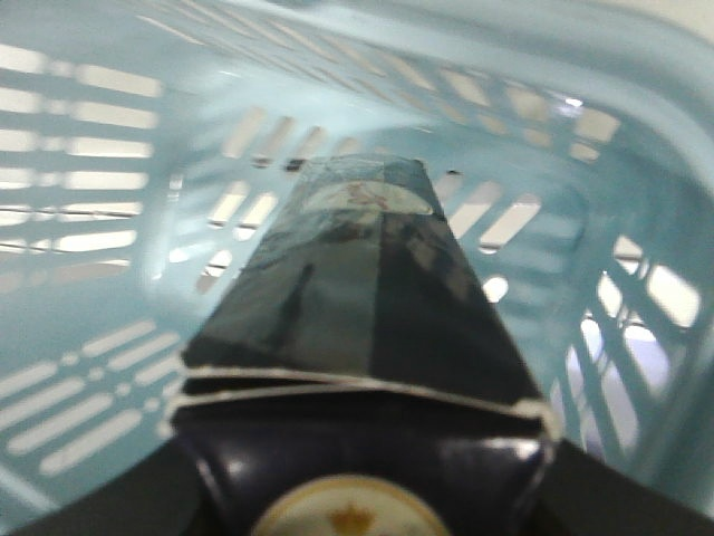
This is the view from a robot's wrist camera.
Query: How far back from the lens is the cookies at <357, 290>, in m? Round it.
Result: It's 0.09m away.
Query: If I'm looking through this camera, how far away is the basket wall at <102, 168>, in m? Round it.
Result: The basket wall at <102, 168> sits about 0.27m away.
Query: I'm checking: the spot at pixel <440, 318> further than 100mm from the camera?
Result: No
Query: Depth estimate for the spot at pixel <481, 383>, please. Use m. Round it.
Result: I'd estimate 0.06m.
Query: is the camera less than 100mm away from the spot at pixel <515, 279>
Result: No
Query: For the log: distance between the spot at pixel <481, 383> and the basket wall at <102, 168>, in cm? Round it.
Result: About 26cm.
